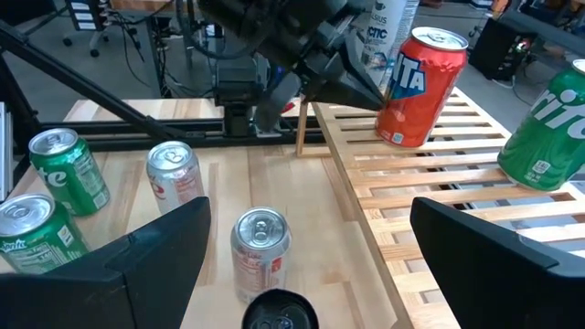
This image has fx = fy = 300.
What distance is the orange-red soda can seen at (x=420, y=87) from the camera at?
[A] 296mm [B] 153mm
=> [A]
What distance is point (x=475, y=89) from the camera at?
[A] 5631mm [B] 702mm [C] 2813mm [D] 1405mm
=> [C]
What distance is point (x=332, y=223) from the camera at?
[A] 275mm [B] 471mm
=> [B]
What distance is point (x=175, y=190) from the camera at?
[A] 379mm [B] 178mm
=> [A]
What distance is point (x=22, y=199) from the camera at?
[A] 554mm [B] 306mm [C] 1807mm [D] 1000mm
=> [B]
